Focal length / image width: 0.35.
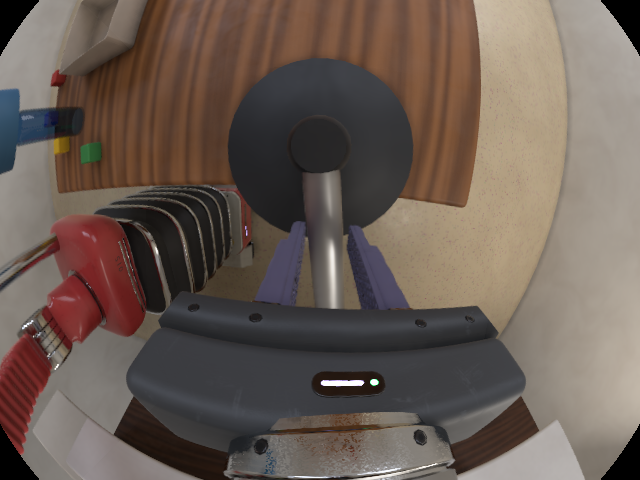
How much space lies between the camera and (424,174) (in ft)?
0.878

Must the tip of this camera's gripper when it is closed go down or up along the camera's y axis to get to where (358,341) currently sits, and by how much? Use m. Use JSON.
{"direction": "down", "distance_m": 0.036}

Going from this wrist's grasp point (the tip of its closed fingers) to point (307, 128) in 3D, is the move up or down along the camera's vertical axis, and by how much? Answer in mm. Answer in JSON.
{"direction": "up", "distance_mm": 83}

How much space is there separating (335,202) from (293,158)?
5.1cm

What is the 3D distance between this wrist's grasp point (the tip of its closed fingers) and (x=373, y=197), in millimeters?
94

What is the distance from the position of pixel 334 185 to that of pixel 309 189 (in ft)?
0.069

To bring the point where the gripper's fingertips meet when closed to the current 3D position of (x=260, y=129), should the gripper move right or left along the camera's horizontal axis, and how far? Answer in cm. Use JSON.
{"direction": "left", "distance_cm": 7.5}

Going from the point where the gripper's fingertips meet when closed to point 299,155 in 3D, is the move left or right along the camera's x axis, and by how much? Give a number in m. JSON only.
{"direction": "left", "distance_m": 0.022}

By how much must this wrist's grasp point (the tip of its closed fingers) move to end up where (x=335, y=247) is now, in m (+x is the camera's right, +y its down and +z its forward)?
(0.008, 0.011, -0.006)

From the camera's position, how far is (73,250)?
28.7 centimetres

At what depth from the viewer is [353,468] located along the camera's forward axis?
0.023 m

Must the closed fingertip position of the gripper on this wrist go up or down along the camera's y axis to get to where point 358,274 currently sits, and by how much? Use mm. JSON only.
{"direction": "down", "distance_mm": 27}

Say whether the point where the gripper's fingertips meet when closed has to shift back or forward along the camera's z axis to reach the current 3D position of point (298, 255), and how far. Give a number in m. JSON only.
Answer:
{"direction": "back", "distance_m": 0.068}

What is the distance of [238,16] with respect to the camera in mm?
179

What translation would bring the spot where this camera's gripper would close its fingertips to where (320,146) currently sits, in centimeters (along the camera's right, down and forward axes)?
(-0.6, -6.9, -4.4)

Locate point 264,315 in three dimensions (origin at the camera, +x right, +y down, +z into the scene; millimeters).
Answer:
(-19, 26, 71)

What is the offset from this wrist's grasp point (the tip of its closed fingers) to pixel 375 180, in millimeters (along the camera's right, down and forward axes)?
(60, -66, 43)

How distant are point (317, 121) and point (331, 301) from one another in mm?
170

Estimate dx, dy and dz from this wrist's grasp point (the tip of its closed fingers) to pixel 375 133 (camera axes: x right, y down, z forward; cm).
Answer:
(5.7, -11.6, 1.9)

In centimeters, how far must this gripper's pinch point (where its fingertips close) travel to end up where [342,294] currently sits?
6.7
